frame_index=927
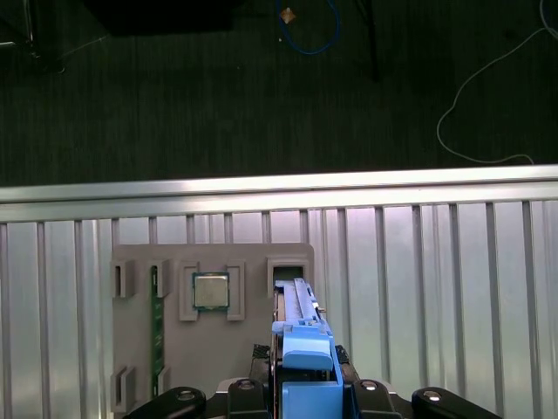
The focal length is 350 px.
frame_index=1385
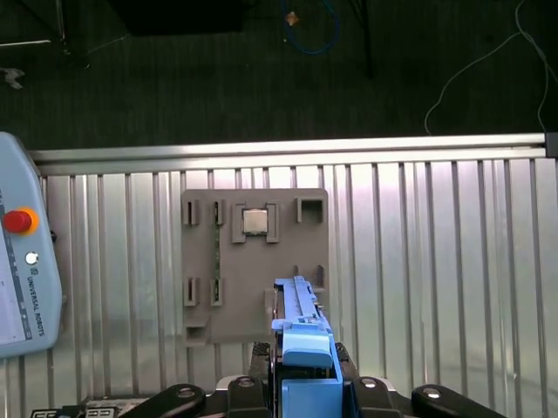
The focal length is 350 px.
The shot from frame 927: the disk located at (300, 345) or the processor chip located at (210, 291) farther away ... processor chip
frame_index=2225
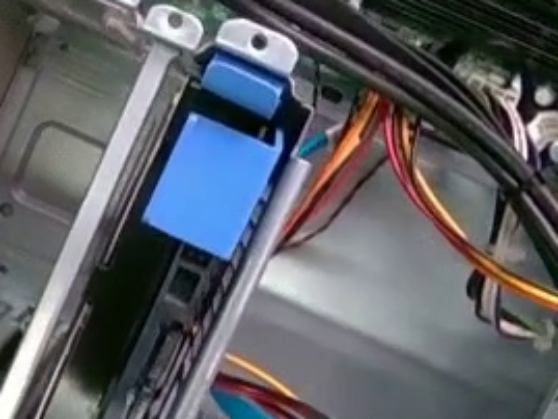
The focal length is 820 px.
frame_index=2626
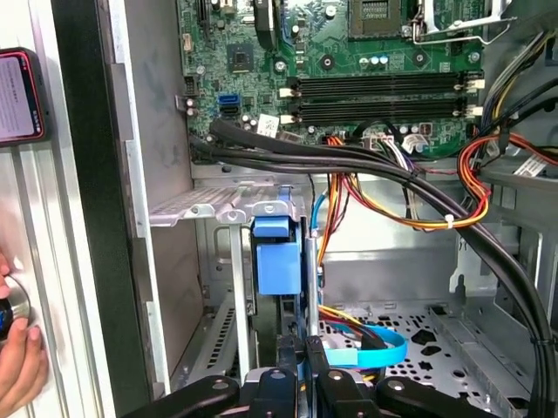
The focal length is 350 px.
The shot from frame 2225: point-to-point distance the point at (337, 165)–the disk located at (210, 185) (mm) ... 97
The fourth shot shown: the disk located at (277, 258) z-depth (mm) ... 170
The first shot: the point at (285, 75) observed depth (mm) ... 1189
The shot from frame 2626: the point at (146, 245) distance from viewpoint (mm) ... 161
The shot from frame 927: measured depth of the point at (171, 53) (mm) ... 1186
